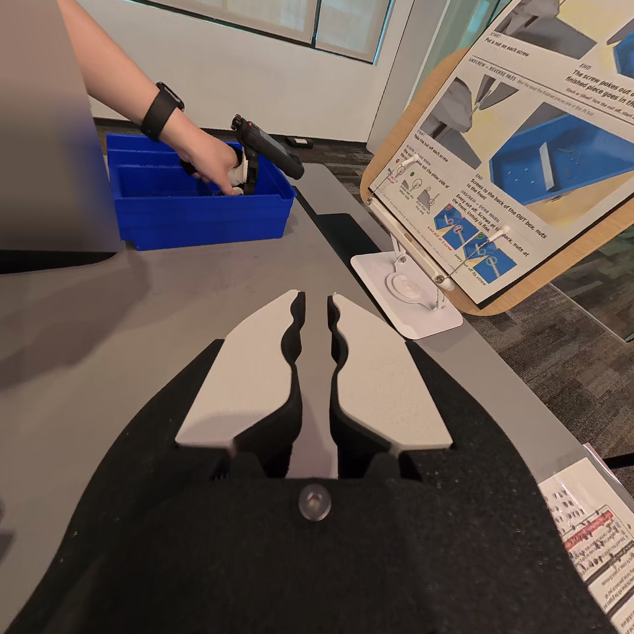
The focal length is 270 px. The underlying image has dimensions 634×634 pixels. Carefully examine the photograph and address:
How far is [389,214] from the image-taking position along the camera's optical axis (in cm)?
43.5

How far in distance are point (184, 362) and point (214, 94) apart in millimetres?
2920

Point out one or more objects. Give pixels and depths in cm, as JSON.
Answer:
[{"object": "grey table", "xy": [205, 308], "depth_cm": 41.4}, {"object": "white stand", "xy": [405, 301], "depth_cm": 52.3}, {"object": "instruction board", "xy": [514, 154], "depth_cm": 31.6}, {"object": "labelled plastic bag", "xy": [590, 535], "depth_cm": 33.5}, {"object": "bin", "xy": [202, 219], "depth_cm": 45.2}]

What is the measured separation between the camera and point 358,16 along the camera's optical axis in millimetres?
2446

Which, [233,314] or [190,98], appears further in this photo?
[190,98]

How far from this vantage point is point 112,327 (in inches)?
14.16

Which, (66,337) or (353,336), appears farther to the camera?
(66,337)

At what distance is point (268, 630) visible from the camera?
3.6 centimetres

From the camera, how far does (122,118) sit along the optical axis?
2193 millimetres

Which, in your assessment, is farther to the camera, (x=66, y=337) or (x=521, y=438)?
(x=521, y=438)

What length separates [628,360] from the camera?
1.82 meters

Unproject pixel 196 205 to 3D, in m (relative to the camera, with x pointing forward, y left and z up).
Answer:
(0.424, 0.191, 0.178)

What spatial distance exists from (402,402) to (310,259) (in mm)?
499

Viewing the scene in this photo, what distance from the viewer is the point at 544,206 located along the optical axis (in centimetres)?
29.4

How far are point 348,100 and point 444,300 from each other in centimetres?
332.6

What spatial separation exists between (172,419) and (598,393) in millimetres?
2275

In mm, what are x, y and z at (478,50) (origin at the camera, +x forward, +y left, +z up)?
(350, -213, 351)

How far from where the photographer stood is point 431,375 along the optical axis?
8.0 centimetres
